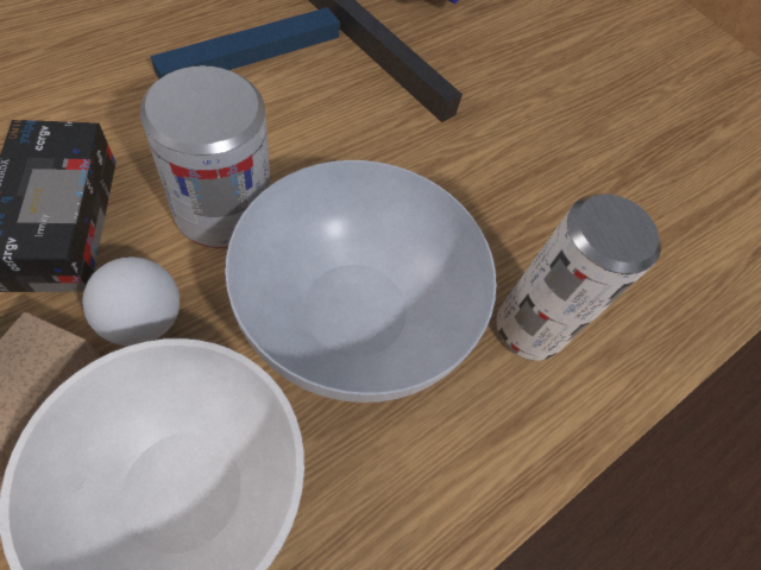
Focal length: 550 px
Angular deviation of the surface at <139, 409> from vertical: 44°
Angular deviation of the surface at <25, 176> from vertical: 90°
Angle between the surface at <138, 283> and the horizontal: 21°
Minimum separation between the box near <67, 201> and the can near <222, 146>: 4.9 centimeters
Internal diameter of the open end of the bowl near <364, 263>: 16.7 centimeters
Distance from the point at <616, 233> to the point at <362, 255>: 18.7 centimeters
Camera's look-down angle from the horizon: 60°
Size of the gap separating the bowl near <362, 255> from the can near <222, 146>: 1.0 centimeters
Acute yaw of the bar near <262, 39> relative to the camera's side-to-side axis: 33°
